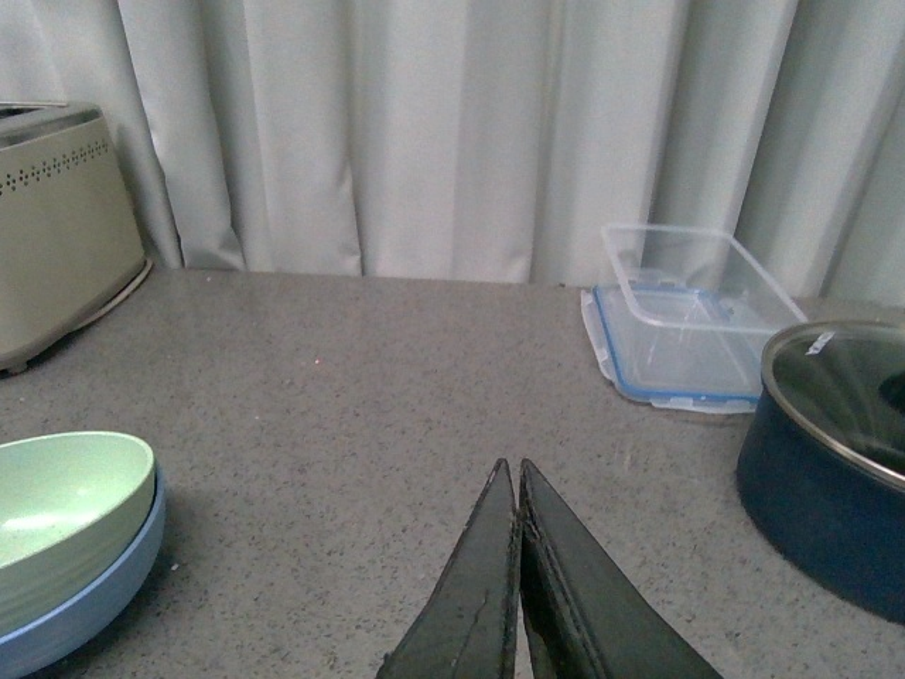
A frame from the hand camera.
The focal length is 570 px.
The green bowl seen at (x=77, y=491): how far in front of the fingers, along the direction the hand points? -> 15.9 centimetres ahead.
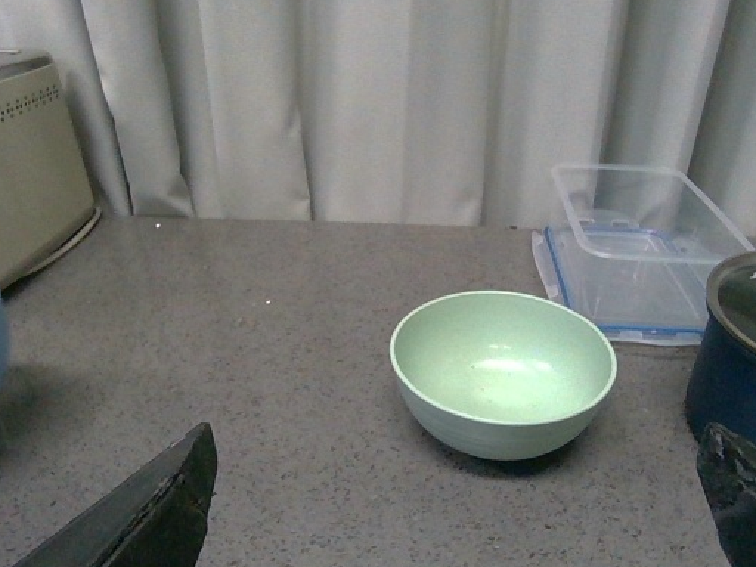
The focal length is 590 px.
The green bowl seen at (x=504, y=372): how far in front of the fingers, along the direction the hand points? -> 26.0 centimetres ahead.
